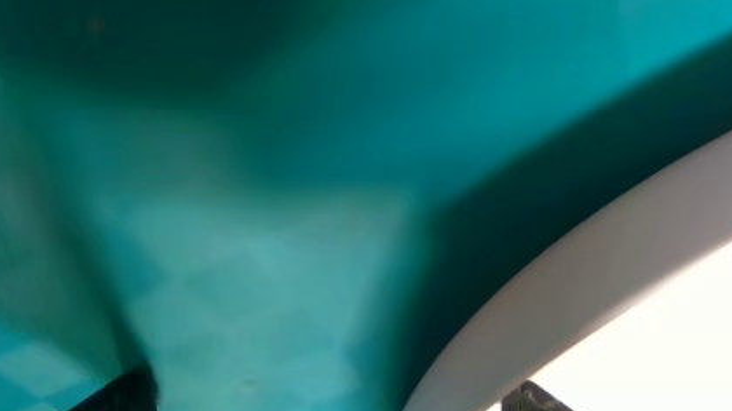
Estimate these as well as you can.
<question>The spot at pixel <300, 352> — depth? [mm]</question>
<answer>92 millimeters</answer>
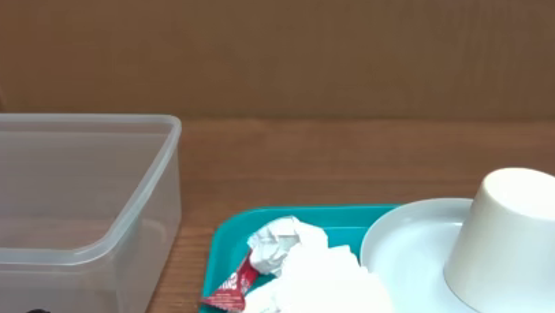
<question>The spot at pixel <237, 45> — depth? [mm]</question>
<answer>584 millimeters</answer>
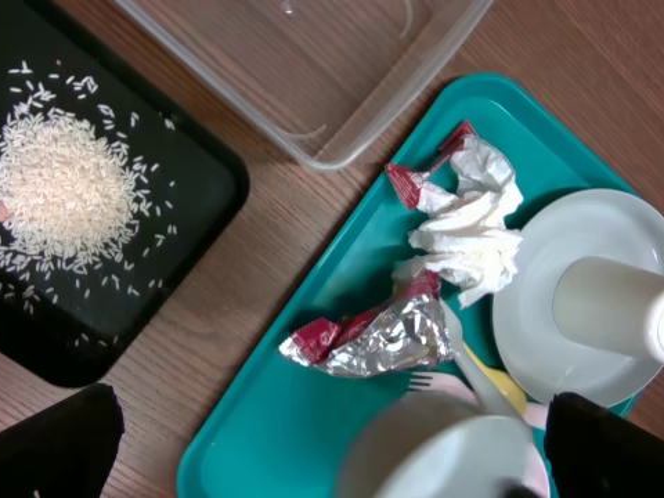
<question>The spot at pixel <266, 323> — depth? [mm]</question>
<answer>343 millimeters</answer>
